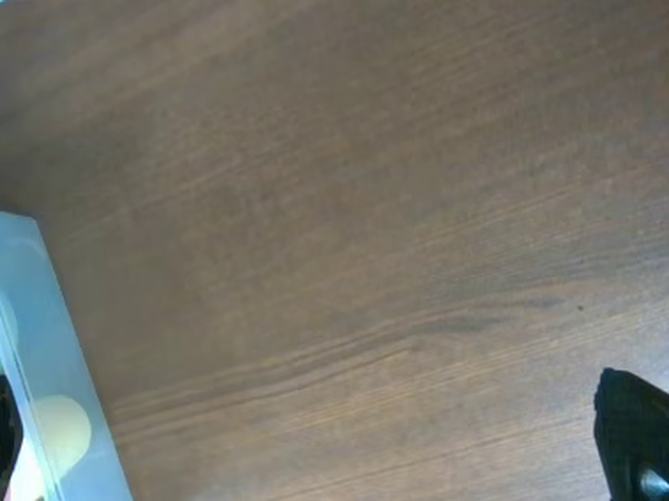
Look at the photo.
Q1. What is the Euclidean distance from the gripper fingertips to the container located at (x=45, y=360)?
A) 15.5 inches B) 22.8 inches C) 10.5 inches
A1. A)

